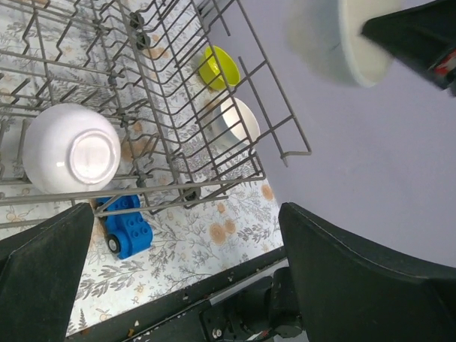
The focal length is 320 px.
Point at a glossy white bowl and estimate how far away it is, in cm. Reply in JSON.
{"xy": [72, 142], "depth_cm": 33.0}
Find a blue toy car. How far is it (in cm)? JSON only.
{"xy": [130, 233], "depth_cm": 43.1}
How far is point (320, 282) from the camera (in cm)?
10.4
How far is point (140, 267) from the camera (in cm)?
46.3
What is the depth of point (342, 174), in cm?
73.6
